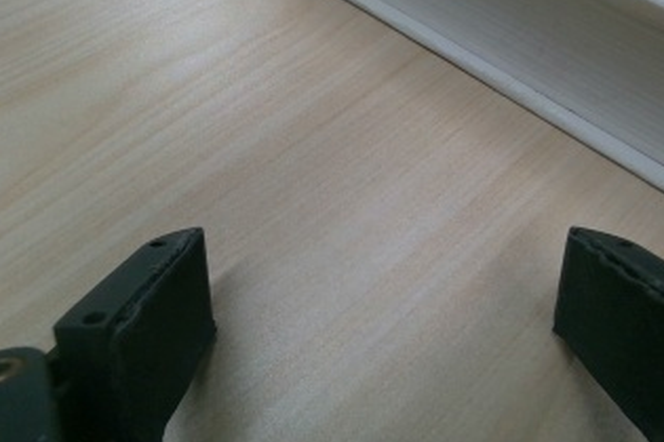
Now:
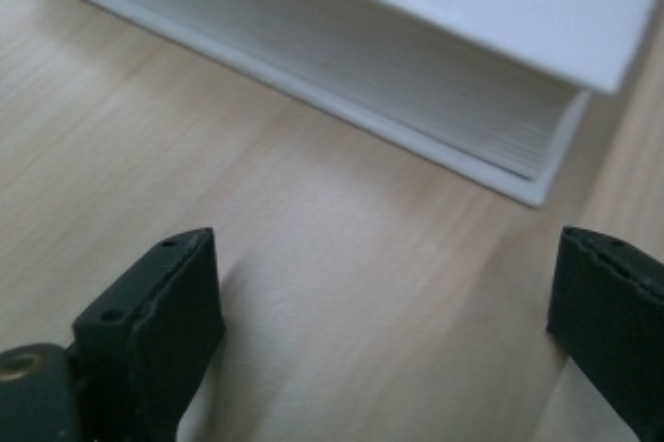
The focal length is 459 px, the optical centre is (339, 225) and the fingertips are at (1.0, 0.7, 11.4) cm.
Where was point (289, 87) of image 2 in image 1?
[554, 116]
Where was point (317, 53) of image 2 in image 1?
[603, 87]
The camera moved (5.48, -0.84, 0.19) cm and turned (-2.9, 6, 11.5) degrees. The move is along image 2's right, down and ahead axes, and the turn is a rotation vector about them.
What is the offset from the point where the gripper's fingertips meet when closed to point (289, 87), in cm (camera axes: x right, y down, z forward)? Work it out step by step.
In image 1: (554, 116)
Lens distortion: small
Corrected for the turn = (554, 116) rotated by (2.9, -6, -11.5) degrees = (474, 61)
Disparity in x = 474 - 289 = 185 px
Pixels from centre = 474 - 339 = 135 px
Depth = (focal length · move right - pixels from centre · move ahead) / disparity = (459 · 5.48 - 135 · 0.19) / 185 = (2515.32 - 25.65) / 185 = 2489.67 / 185 = 13.5 cm
Right of the camera = (x - centre x) · depth / focal length = (289 - 339) · 13.5 / 459 = -1.5 cm
Down from the camera = (y - centre y) · depth / focal length = (87 - 225) · 13.5 / 459 = -4.1 cm
Offset = (right, down, depth) - fingertips = (-1.5, -4.1, 13.5) - (1.0, 0.7, 11.4) = (-2.5, -4.8, 2.1) cm
Between the fingers? no
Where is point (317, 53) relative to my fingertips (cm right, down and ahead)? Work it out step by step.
In image 1: (603, 87)
Lens distortion: small
Corrected for the turn = (603, 87) rotated by (2.9, -6, -11.5) degrees = (514, 25)
Disparity in x = 514 - 317 = 197 px
Pixels from centre = 514 - 339 = 175 px
Depth = (focal length · move right - pixels from centre · move ahead) / disparity = (459 · 5.48 - 175 · 0.19) / 197 = (2515.32 - 33.25) / 197 = 2482.07 / 197 = 12.6 cm
Right of the camera = (x - centre x) · depth / focal length = (317 - 339) · 12.6 / 459 = -0.6 cm
Down from the camera = (y - centre y) · depth / focal length = (53 - 225) · 12.6 / 459 = -4.7 cm
Offset = (right, down, depth) - fingertips = (-0.6, -4.7, 12.6) - (1.0, 0.7, 11.4) = (-1.6, -5.4, 1.2) cm
Between the fingers? no
